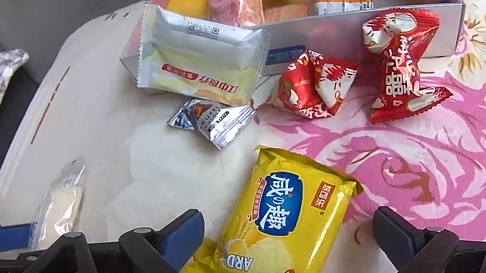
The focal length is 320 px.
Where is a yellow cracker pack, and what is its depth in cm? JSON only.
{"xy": [288, 226], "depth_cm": 14.6}
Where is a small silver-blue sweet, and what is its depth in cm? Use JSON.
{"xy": [211, 119], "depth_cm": 19.4}
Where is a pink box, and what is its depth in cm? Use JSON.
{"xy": [438, 28], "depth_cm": 17.3}
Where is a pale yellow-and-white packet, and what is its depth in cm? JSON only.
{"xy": [202, 54], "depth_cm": 18.9}
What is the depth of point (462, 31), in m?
0.218
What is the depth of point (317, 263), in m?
0.139
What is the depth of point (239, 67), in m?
0.193
